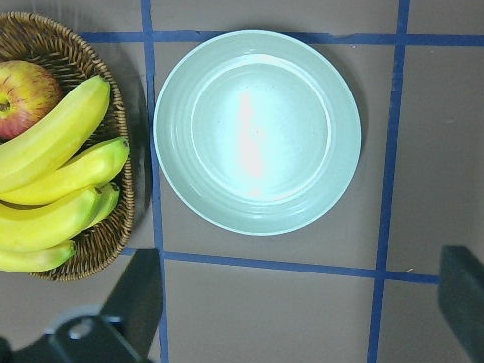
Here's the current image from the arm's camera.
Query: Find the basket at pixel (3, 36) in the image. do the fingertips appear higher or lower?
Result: lower
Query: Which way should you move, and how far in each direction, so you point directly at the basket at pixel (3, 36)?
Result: left 274 mm, up 81 mm
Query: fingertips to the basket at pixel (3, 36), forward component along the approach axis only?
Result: 308 mm
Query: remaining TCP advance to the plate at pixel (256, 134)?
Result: 298 mm
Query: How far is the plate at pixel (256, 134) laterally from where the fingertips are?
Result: left 27 mm
